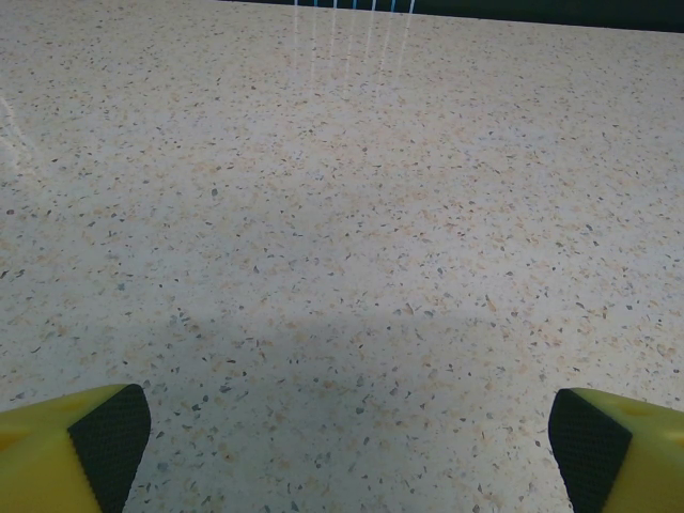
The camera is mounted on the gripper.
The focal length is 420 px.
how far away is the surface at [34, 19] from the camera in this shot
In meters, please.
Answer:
0.326
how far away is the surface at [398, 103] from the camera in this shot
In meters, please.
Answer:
0.296
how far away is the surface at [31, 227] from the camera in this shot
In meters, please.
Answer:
0.202
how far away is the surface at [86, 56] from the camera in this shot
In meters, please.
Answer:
0.300
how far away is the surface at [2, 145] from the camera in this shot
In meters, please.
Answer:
0.235
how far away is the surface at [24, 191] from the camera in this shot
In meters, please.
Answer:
0.215
